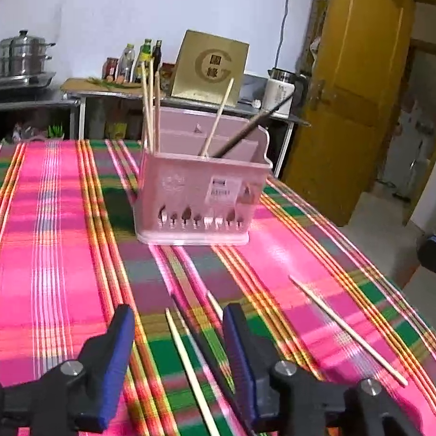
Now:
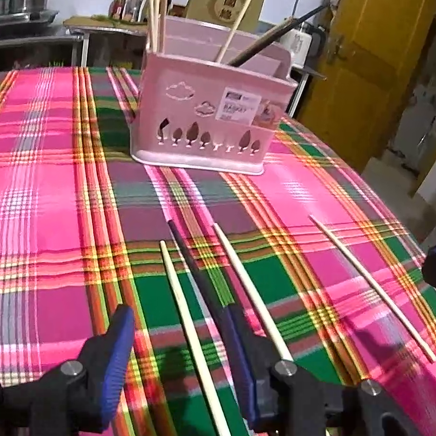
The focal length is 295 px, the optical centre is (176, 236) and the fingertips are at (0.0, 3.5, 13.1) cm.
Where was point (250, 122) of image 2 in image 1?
[234, 202]
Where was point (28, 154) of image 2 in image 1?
[49, 234]
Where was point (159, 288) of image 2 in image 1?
[166, 347]
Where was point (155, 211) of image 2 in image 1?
[160, 285]
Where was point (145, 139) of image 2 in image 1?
[148, 221]
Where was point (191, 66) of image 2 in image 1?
[182, 161]
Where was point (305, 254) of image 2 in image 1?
[283, 310]
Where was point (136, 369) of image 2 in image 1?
[153, 409]
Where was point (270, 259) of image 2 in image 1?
[254, 318]
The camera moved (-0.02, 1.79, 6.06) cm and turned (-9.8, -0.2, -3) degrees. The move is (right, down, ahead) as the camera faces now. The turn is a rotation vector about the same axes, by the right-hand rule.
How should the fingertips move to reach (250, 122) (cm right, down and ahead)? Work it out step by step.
In image 1: (234, 202)
Lens distortion: too large to triangulate
Depth by eye ≈ 26.4 cm
Right of the camera ≈ 7.1 cm
Down from the camera ≈ -11.0 cm
From the fingertips = (right, down, depth) - fingertips = (7.1, -11.0, 26.4) - (0.0, 3.5, 13.1) = (7.1, -14.5, 13.3) cm
Between the fingers? no
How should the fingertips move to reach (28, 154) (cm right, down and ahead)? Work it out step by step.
In image 1: (49, 234)
Lens distortion: too large to triangulate
Depth by eye ≈ 25.6 cm
Right of the camera ≈ -14.7 cm
Down from the camera ≈ -8.1 cm
From the fingertips = (right, down, depth) - fingertips = (-14.7, -8.1, 25.6) - (0.0, 3.5, 13.1) = (-14.7, -11.6, 12.5) cm
Between the fingers? no
